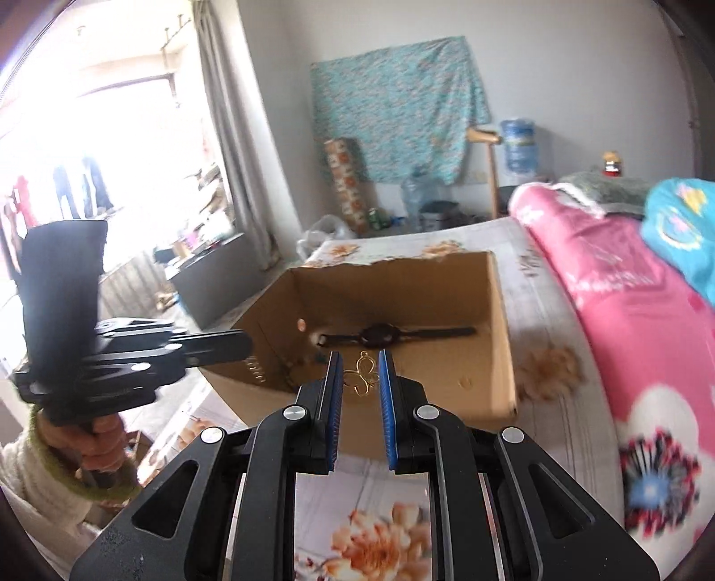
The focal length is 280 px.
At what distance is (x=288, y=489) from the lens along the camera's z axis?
0.177 ft

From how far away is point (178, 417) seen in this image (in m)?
0.335

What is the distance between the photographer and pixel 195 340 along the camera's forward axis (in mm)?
141

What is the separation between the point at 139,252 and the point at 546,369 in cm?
281.2

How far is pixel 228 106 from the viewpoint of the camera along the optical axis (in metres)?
1.383

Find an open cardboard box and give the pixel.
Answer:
[501,322]

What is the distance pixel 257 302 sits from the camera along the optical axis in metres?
0.351

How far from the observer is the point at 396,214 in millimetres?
2198

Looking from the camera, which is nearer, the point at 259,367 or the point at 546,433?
the point at 546,433

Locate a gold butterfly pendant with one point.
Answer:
(362, 380)

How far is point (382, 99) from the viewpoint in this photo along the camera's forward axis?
5.507 feet

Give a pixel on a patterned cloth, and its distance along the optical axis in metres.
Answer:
[398, 112], 1.709 metres

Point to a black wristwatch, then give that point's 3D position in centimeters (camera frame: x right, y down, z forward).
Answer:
(380, 335), at (2.2, 5.8, 38.6)

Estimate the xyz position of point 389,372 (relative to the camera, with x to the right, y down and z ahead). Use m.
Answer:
(0.009, 0.031, 0.105)

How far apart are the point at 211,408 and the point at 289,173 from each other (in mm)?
1766

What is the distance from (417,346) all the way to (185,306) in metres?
1.566

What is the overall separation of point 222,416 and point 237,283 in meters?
1.508

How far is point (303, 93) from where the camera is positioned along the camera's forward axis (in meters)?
1.749

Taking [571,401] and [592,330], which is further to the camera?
[592,330]

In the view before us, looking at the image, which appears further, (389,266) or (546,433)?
(389,266)

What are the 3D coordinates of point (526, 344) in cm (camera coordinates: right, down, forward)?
(20.4, 6.3, 30.1)
